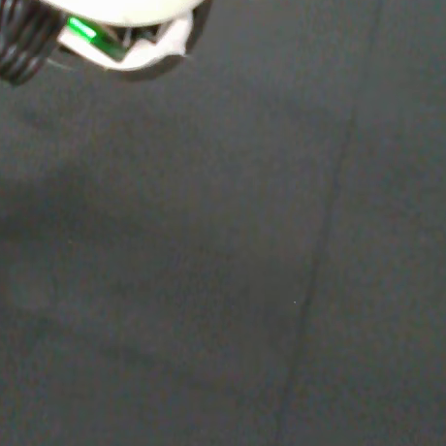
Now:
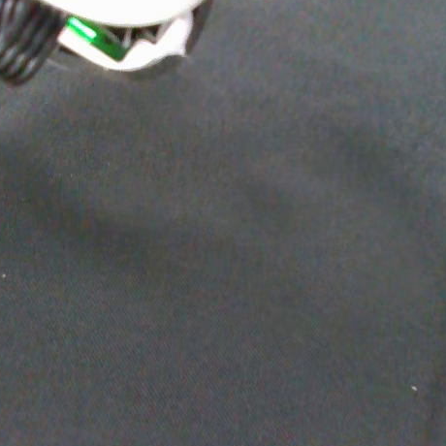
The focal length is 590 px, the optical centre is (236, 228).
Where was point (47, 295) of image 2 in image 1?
[95, 251]
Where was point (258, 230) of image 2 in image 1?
[214, 216]
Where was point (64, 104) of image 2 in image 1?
[96, 137]
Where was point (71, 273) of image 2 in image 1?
[107, 239]
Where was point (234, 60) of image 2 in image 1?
[199, 112]
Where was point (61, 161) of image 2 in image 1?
[97, 173]
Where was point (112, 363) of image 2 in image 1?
[134, 288]
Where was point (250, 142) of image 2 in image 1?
[209, 163]
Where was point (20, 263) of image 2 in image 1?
[78, 233]
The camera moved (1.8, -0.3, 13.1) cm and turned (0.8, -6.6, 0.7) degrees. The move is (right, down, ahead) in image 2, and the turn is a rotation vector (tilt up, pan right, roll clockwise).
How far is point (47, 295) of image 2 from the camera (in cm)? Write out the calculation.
Same point in image 1: (95, 251)
Lens distortion: small
Corrected for the turn = (95, 251) rotated by (-0.8, 6.6, -0.7) degrees = (165, 260)
Shift in x = 165 - 47 = 118 px
Pixels from centre = 165 - 236 = -71 px
Depth = (focal length * move right - pixels from centre * move ahead) / shift = (590 * 1.8 - (-71) * 13.1) / 118 = (1062 - (-930.1)) / 118 = 1992.1 / 118 = 16.9 cm
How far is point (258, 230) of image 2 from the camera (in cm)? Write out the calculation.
Same point in image 1: (214, 216)
Lens distortion: small
Corrected for the turn = (214, 216) rotated by (-0.8, 6.6, -0.7) degrees = (282, 224)
Shift in x = 282 - 258 = 24 px
Pixels from centre = 282 - 236 = 46 px
Depth = (focal length * move right - pixels from centre * move ahead) / shift = (590 * 1.8 - 46 * 13.1) / 24 = (1062 - 602.6) / 24 = 459.4 / 24 = 19.1 cm
